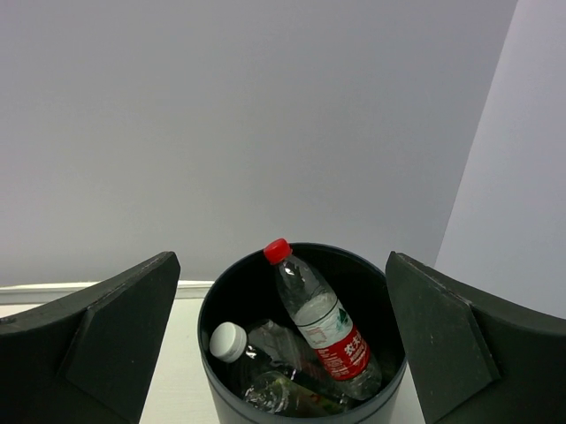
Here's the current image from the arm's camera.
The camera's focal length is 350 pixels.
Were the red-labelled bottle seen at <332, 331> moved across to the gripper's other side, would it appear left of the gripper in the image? yes
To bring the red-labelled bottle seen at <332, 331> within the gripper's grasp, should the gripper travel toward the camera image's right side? yes
